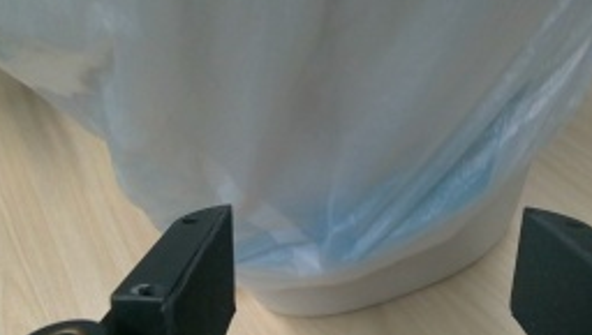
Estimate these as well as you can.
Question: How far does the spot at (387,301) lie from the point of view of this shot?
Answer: Looks like 28.0 cm.

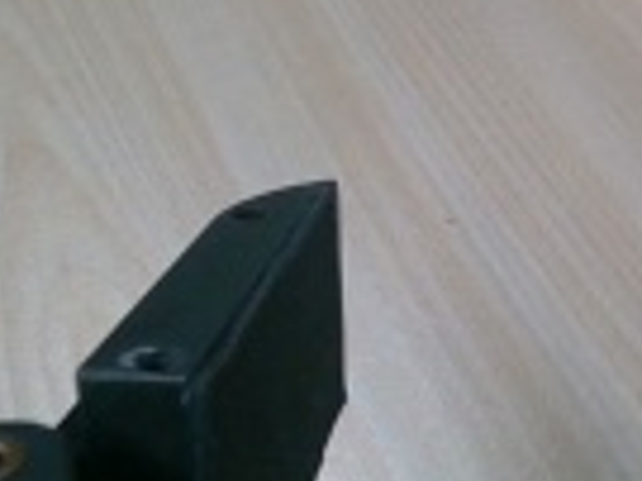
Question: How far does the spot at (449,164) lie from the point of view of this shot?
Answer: Looks like 19.4 cm.

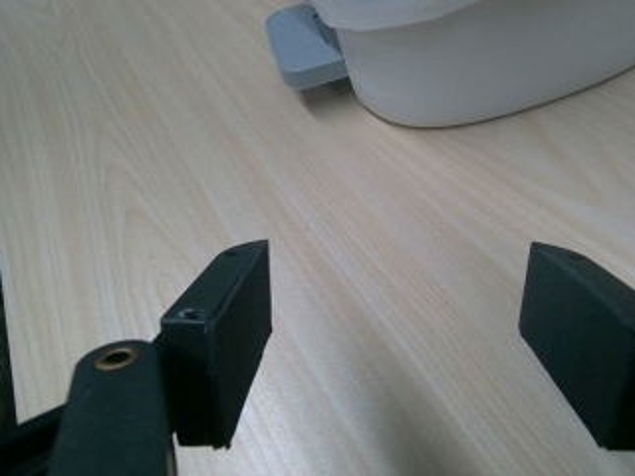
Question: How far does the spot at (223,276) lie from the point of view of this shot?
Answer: Looks like 8.1 cm.

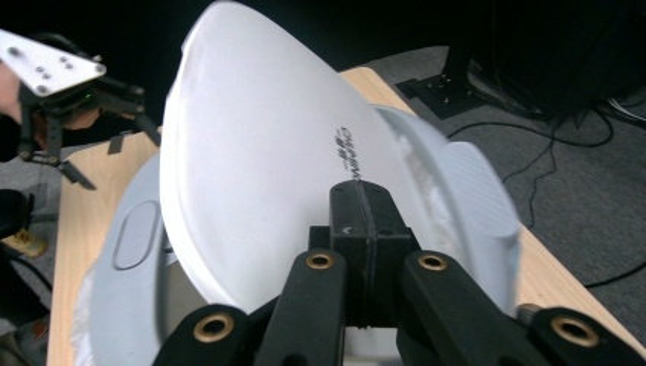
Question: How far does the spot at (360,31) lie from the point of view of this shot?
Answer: Looks like 134.6 cm.

